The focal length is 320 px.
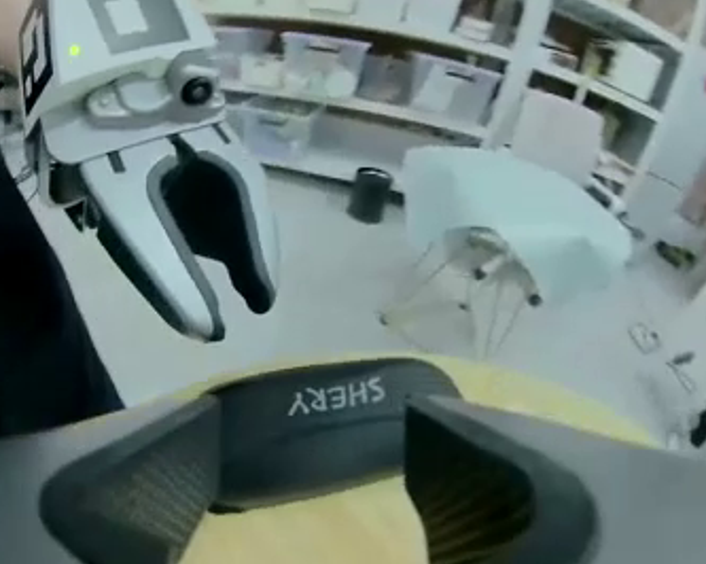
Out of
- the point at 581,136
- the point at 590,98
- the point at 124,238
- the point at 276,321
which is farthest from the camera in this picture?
the point at 590,98

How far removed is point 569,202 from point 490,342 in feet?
2.265

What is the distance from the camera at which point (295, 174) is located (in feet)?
6.592

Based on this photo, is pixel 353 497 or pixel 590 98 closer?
pixel 353 497

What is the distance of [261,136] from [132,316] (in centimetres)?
124.6

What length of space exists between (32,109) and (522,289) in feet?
5.919

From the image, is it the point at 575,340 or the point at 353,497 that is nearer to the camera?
the point at 353,497

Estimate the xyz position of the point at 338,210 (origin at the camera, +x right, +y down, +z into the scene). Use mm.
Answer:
(-81, -405, 1793)

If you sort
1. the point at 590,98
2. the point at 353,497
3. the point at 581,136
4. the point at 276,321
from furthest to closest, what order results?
the point at 590,98 > the point at 581,136 > the point at 276,321 > the point at 353,497

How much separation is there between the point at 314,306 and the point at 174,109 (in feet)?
3.778

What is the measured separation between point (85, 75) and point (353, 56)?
1.592 m

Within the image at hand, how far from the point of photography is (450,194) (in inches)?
30.02

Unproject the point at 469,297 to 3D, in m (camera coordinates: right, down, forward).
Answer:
(0.536, 0.079, 1.462)

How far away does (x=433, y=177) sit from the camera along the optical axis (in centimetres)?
84.2

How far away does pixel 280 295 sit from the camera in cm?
126.6

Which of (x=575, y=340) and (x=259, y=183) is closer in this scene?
(x=259, y=183)

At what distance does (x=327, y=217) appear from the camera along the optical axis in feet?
5.692

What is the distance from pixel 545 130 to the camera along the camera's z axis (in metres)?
1.374

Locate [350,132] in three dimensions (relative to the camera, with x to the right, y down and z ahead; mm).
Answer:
(3, -1078, 2160)

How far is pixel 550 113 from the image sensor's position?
1.343m

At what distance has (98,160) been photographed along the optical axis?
0.109 metres

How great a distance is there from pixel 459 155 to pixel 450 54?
128.2cm

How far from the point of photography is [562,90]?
165.5cm
